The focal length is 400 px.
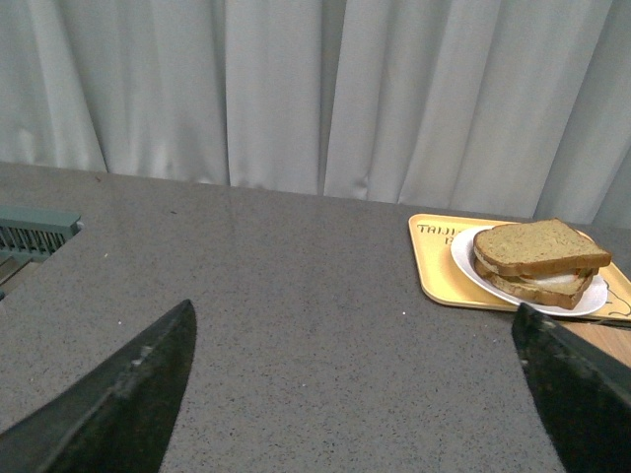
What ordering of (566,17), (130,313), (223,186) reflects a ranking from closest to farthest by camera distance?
(130,313) → (566,17) → (223,186)

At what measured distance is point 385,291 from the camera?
21.03 inches

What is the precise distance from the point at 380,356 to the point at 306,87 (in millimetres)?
448

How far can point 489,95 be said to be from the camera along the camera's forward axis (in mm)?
618

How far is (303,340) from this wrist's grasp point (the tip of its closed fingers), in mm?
360

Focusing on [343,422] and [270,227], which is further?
[270,227]

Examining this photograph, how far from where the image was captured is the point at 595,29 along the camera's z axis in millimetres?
559

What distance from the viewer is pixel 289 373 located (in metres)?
0.41

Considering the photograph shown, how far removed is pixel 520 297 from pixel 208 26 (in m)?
0.61

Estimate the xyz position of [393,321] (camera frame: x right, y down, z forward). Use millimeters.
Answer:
(97, 98, 484)

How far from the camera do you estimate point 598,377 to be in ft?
0.23

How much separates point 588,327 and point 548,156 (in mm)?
314

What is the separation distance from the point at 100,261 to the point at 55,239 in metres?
0.15

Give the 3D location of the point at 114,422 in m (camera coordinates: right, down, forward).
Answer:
(-0.034, 0.030, 0.066)

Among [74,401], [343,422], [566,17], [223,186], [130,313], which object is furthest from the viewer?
[223,186]

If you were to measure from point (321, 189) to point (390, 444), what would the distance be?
19.80 inches

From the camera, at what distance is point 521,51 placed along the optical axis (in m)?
0.58

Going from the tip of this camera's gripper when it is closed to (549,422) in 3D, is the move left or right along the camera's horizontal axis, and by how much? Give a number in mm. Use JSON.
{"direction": "right", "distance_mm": 42}

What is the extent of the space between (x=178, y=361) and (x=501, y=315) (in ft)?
1.64

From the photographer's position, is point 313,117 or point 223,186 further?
point 223,186

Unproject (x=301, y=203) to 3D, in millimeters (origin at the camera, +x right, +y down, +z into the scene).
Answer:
(-26, -72, 737)

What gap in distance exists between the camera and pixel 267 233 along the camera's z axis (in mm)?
642

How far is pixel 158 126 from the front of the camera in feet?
2.44

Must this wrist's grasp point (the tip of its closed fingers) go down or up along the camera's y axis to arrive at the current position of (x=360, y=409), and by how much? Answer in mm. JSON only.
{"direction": "down", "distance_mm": 140}

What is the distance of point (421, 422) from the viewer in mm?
367

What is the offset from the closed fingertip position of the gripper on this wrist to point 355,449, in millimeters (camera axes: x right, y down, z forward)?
(27, 161, 243)

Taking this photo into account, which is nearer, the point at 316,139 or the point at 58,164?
the point at 316,139
